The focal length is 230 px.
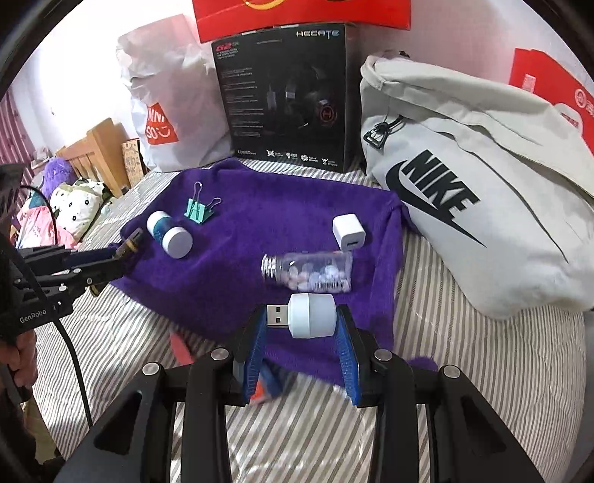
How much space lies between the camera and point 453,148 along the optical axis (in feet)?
0.581

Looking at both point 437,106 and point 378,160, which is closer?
point 437,106

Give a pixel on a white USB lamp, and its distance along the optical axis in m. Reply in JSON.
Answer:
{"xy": [310, 316], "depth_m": 0.107}

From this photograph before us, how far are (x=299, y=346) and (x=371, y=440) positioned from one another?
0.341 ft

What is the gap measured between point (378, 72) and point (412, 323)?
0.870ft

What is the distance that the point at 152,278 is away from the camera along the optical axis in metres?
0.244

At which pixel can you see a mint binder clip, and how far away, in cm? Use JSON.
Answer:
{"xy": [199, 210], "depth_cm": 29.4}

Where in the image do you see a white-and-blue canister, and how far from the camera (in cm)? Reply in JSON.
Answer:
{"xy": [169, 233], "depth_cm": 24.1}

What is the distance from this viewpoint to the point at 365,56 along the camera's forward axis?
236 mm

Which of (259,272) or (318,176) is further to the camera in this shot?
(318,176)

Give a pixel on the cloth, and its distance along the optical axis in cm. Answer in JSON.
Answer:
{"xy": [259, 221], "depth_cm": 28.8}

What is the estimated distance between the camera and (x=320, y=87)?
10.30 inches

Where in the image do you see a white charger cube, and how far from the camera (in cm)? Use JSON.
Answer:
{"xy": [349, 231], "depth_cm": 22.9}

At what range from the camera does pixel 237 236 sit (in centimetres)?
27.4

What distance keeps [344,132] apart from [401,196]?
0.422 ft

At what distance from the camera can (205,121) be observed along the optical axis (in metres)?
0.345

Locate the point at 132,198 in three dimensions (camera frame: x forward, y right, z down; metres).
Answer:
(0.388, -0.340, -0.093)

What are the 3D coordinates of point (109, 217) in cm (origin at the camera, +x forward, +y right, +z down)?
(35.9, -38.5, -5.3)

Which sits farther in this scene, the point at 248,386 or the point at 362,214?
the point at 362,214

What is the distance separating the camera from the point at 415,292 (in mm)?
210

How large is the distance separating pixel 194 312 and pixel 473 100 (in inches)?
14.05

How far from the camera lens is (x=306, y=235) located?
0.265 metres
